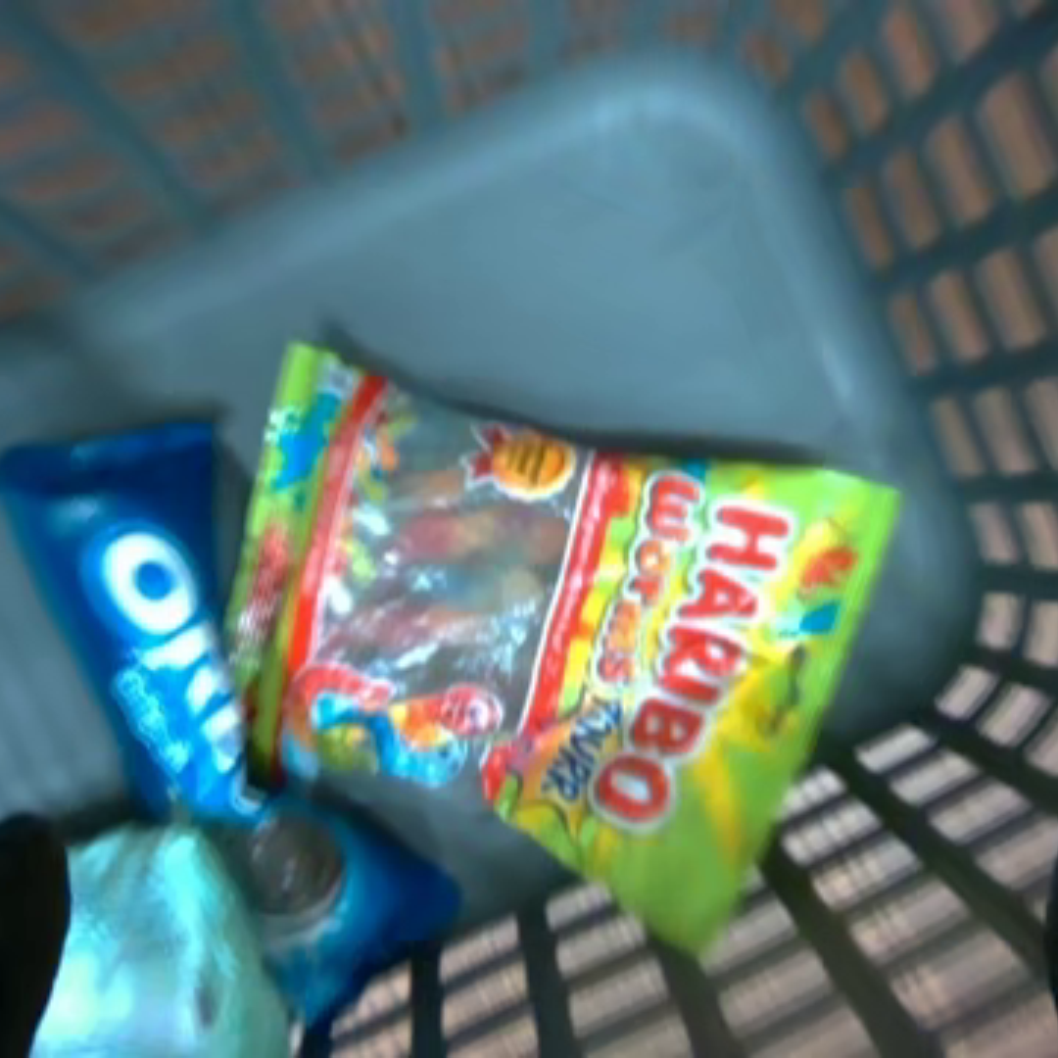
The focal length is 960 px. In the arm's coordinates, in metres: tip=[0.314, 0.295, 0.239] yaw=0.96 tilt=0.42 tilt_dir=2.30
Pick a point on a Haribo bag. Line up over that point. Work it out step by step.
Haribo bag: at (545, 618)
Going straight down, the gripper lands at: (478, 617)
Gap right in the image ≈ 0.019 m
Gap up in the image ≈ 0.000 m
Image right, in the arm's axes = (cos(yaw), sin(yaw)) = (cos(0.96), sin(0.96)) = (0.574, 0.819)
Image up, in the arm's axes = (-sin(yaw), cos(yaw)) = (-0.819, 0.574)
Move = gap right · image right + gap up · image up = 0.019 · (0.574, 0.819) + 0.000 · (-0.819, 0.574) = (0.011, 0.016) m
Goal = tip + move = (0.314, 0.295) + (0.011, 0.016) = (0.325, 0.311) m
Length of the move = √(0.011² + 0.016²) = 0.019 m
Lined up before moving (within 0.02 m)? 0.019 < 0.02, so yes
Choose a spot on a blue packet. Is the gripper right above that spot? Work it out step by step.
Blue packet: at (107, 498)
Going straight down, the gripper lands at: (478, 617)
Gap right in the image ≈ -0.104 m
Gap up in the image ≈ 0.035 m
Image right, in the arm's axes = (cos(yaw), sin(yaw)) = (cos(0.96), sin(0.96)) = (0.574, 0.819)
Image up, in the arm's axes = (-sin(yaw), cos(yaw)) = (-0.819, 0.574)
Move = gap right · image right + gap up · image up = -0.104 · (0.574, 0.819) + 0.035 · (-0.819, 0.574) = (-0.088, -0.065) m
Goal = tip + move = (0.314, 0.295) + (-0.088, -0.065) = (0.226, 0.230) m
Length of the move = √((-0.088)² + (-0.065)²) = 0.109 m
Lined up (within 0.02 m)? 0.109 ≥ 0.02, so no
